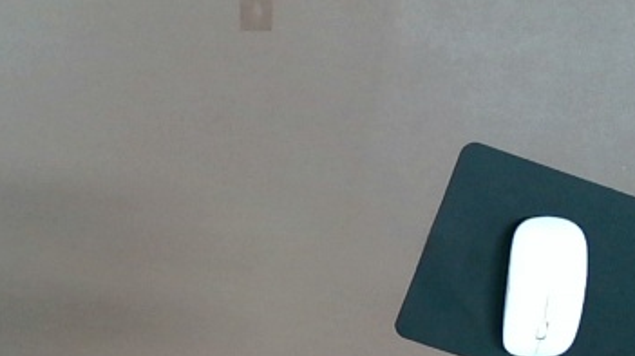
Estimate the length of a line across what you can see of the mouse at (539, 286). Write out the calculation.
True size ~ 5.8 cm
Opposite edges: (508, 284), (585, 291)
Size in pixels = sqrt((585 - 508)**2 + (291 - 284)**2) = 77 px
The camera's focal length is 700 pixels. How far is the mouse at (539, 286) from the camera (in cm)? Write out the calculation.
Depth = focal length * true size / size in pixels = 700 * 5.8 / 77 = 52.7 cm
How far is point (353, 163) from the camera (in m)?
0.54
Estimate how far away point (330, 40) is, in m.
0.52
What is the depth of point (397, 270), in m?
0.55
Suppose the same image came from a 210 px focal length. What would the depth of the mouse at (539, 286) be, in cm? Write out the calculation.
Depth = focal length * true size / size in pixels = 210 * 5.8 / 77 = 15.8 cm
